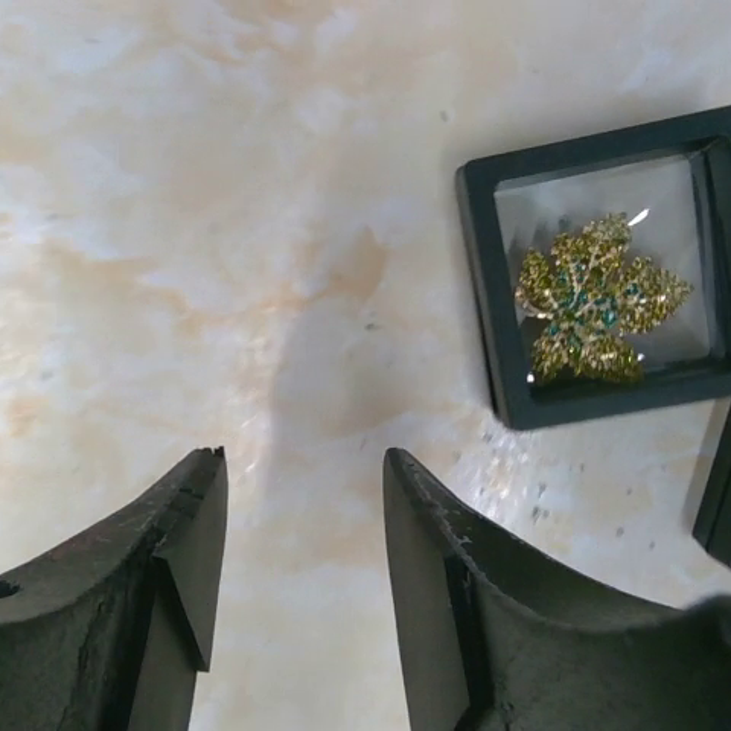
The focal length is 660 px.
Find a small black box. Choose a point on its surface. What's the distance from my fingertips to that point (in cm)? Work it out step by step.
Where the fingertips would meet: at (299, 461), depth: about 14.9 cm
Small black box: at (669, 171), depth: about 17.7 cm
Ahead = object depth - fingertip depth = 17.7 - 14.9 = 2.8 cm
Right of the fingertips: about 9.9 cm
Down from the fingertips: about -7.4 cm
Distance = sqrt(ahead^2 + right^2 + down^2) = sqrt(2.8^2 + 9.9^2 + (-7.4)^2) = 12.7 cm
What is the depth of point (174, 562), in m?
0.10
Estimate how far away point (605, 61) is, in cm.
17.5
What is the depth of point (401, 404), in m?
0.19
